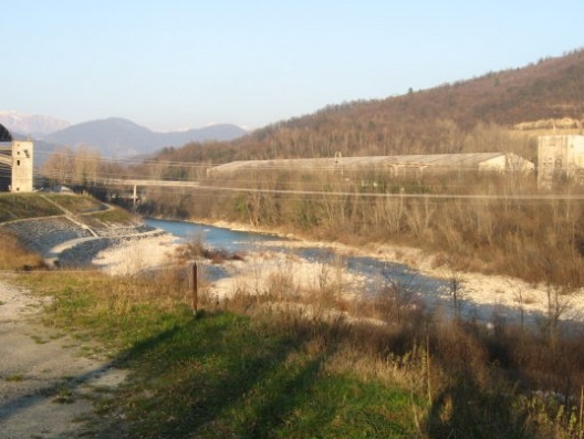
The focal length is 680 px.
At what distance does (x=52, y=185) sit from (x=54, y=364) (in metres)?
67.8

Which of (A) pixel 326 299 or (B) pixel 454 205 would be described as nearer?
(A) pixel 326 299

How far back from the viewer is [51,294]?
15766mm

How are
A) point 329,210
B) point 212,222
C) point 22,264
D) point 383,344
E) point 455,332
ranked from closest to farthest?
point 383,344
point 455,332
point 22,264
point 329,210
point 212,222

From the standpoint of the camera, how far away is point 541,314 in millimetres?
23975

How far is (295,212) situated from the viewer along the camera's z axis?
200ft

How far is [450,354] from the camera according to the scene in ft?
44.6

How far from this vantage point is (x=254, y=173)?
221 ft

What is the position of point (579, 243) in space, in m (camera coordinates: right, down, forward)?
(14.86, 1.26, 35.16)

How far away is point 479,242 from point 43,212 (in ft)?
103

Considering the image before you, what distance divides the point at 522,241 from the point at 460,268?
12.2ft

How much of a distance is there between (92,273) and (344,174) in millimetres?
41643

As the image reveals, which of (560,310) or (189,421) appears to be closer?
(189,421)

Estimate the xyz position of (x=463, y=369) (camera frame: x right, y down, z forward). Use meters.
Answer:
(2.72, 2.38, 10.71)

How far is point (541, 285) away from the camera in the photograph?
3272 cm

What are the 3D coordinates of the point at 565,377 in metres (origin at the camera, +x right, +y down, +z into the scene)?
(5.54, 3.20, 13.71)

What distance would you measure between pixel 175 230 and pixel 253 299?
52792 millimetres

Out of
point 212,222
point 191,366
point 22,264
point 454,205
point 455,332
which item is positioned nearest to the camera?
point 191,366

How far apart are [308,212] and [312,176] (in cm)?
367

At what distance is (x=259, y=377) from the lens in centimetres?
867

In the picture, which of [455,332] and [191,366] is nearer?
[191,366]

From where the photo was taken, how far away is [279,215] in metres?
64.2

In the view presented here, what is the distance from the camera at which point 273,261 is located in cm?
3797
